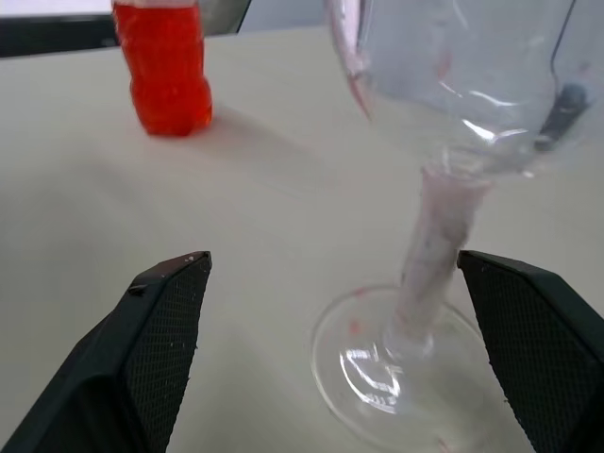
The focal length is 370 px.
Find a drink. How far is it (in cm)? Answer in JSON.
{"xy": [171, 71], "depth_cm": 26.9}
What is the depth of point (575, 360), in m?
0.06
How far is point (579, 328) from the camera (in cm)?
6.2
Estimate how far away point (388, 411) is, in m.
0.13
